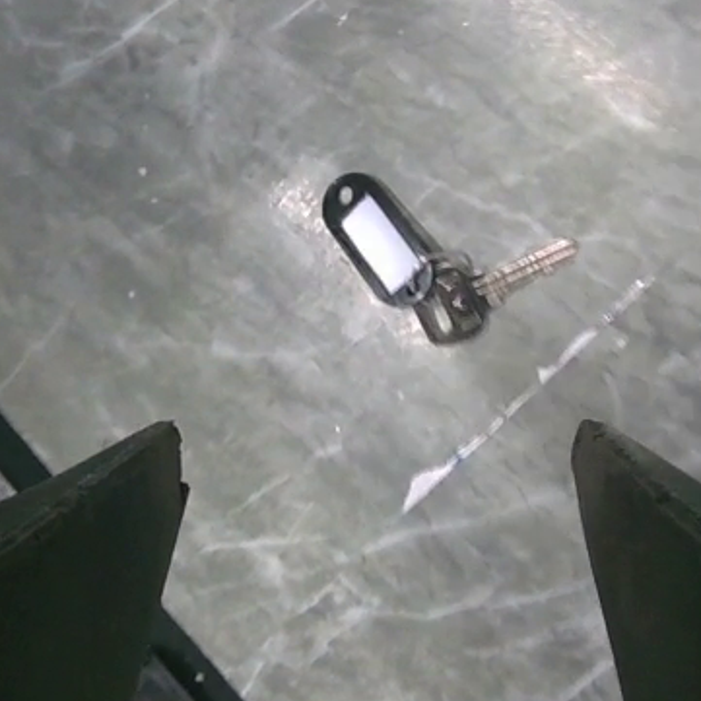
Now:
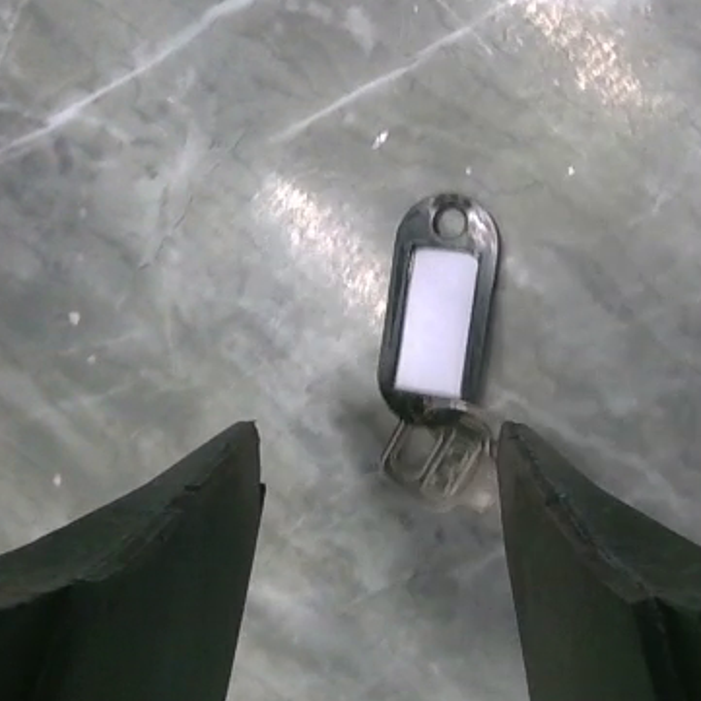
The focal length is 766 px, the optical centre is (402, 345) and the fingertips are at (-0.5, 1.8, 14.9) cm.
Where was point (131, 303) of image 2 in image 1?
[181, 155]
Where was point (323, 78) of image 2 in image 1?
out of view
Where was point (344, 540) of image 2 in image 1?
[333, 306]
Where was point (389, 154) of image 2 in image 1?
[349, 28]
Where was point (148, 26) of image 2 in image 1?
out of view
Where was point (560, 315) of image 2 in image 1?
[466, 122]
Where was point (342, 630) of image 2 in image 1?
[335, 375]
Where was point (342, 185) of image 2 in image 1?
[319, 53]
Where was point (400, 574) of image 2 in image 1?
[372, 326]
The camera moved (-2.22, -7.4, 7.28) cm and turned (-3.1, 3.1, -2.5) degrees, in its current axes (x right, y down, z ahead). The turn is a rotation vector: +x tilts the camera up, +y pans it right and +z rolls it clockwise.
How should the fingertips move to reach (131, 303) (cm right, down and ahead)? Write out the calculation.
Match in image 1: (181, 155)
Lens distortion: small
Corrected for the turn = (181, 155) rotated by (3.1, -3.1, 2.5) degrees = (141, 96)
Shift in y = 96 - 303 = -207 px
Pixels from centre = 96 - 345 = -249 px
Depth = (focal length * move down - pixels from centre * move ahead) / shift = (766 * (-7.4) - (-249) * 7.28) / (-207) = (-5668.4 - (-1812.72)) / (-207) = -3855.68 / (-207) = 18.6 cm
Right of the camera = (x - centre x) * depth / focal length = (131 - 402) * 18.6 / 766 = -6.6 cm
Down from the camera = (y - centre y) * depth / focal length = (303 - 345) * 18.6 / 766 = -1.0 cm
Offset = (right, down, depth) - fingertips = (-6.6, -1.0, 18.6) - (-0.5, 1.8, 14.9) = (-6.1, -2.8, 3.7) cm
Would the fingertips close on that exact spot? no
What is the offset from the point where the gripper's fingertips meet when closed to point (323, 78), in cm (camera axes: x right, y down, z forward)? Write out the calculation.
Match in image 1: out of view, so can't triangulate
Depth: about 16.2 cm
Right of the camera = (x - centre x) * depth / focal length = (323 - 402) * 16.2 / 766 = -1.7 cm
Down from the camera = (y - centre y) * depth / focal length = (78 - 345) * 16.2 / 766 = -5.6 cm
Offset = (right, down, depth) - fingertips = (-1.7, -5.6, 16.2) - (-0.5, 1.8, 14.9) = (-1.2, -7.4, 1.3) cm
Would the fingertips close on that exact spot? no
